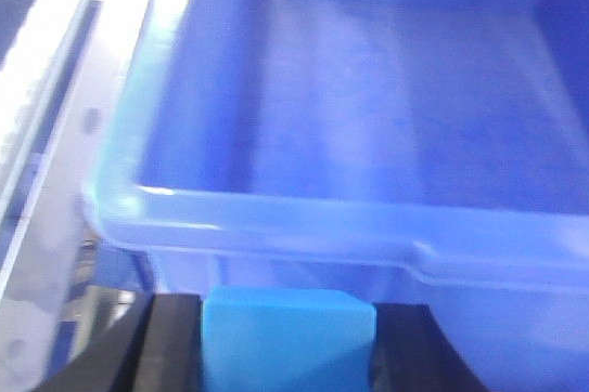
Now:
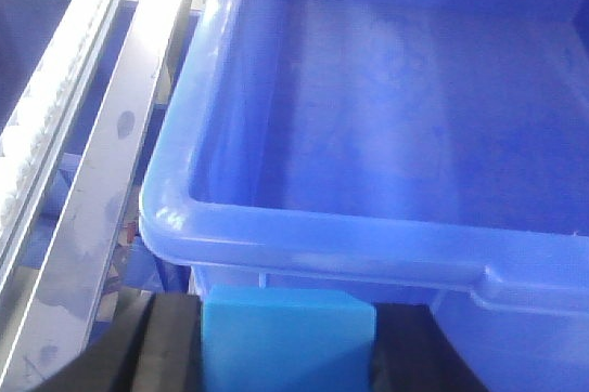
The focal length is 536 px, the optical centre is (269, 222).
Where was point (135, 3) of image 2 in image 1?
[100, 3]
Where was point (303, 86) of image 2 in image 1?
[270, 81]
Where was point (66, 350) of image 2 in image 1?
[33, 343]
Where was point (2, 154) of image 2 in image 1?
out of view
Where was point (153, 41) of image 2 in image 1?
[120, 39]
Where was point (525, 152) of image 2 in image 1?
[485, 141]
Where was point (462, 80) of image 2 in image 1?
[425, 73]
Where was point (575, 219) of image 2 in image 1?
[533, 204]
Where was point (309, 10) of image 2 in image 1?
[276, 7]
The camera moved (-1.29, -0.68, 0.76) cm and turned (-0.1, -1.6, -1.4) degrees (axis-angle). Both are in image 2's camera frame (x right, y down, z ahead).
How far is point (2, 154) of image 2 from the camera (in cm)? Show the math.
Same point in image 1: out of view, so can't triangulate
Depth by eye ≈ 43.8 cm
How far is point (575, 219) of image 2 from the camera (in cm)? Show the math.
Same point in image 1: (533, 204)
Lens distortion: small
Corrected for the turn = (533, 204) rotated by (0.1, 1.6, 1.4) degrees = (552, 210)
Parallax in x = 552 − 575 = -23 px
Pixels from centre = 552 − 269 = 283 px
Depth = (focal length × move right − pixels from centre × move ahead) ÷ parallax = (536 × (-1.29) − 283 × 0.76) ÷ (-23) = (-691.44 − 215.08) ÷ (-23) = -906.52 ÷ (-23) = 39.4 cm
